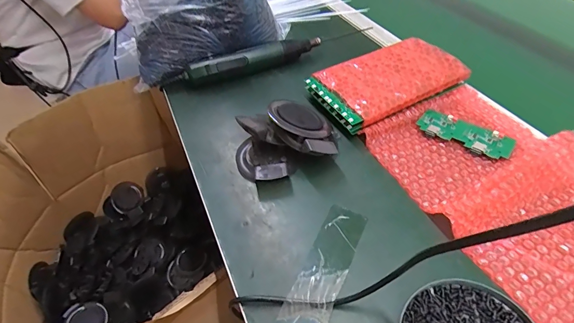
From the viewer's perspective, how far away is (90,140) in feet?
2.896

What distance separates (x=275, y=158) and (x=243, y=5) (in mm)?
273

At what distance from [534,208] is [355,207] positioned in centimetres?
19.4

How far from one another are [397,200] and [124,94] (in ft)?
2.390

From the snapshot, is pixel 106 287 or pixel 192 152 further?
pixel 106 287

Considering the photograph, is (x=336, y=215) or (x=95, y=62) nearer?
(x=336, y=215)

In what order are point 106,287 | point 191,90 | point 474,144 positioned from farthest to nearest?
point 106,287 → point 191,90 → point 474,144

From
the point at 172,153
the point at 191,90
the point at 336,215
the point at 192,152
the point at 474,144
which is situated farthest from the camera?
the point at 172,153

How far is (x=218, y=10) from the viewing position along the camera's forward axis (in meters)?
0.561

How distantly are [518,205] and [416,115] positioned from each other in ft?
0.566

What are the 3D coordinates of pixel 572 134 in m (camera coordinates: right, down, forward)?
(0.327, -0.031, 0.404)

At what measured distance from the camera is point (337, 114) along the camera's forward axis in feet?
1.618

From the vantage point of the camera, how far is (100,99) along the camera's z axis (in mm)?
833

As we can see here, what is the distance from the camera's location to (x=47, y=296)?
2.784 feet

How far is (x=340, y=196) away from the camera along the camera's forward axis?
0.423m

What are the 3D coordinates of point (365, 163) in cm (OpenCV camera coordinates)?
(10.3, 0.3, 46.1)

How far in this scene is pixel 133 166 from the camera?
38.84 inches

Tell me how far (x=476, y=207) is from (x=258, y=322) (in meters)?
0.247

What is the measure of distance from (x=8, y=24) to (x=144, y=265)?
0.860 metres

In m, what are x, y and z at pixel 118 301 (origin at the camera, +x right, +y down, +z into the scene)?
(-0.412, 0.341, 0.857)

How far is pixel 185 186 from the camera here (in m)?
1.003

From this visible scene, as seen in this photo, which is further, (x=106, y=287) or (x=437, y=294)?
(x=106, y=287)

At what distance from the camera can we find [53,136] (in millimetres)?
841
